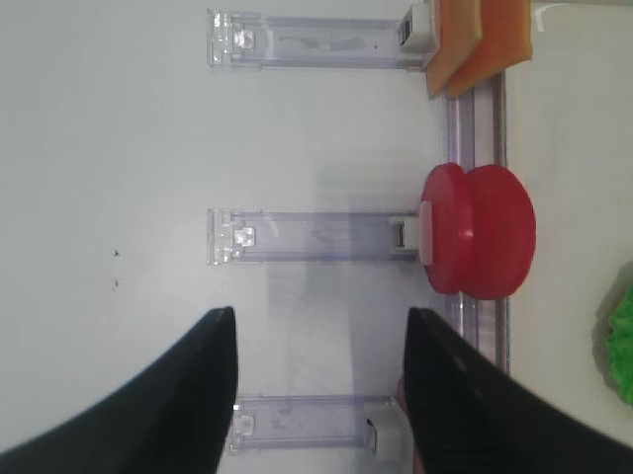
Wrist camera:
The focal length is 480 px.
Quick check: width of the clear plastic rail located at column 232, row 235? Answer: I'd say 0.034 m.
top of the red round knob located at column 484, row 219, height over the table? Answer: It reaches 0.080 m.
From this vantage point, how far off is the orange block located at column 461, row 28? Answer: Depth: 0.280 m.
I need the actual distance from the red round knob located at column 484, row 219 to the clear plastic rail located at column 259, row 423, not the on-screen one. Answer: Roughly 0.200 m.
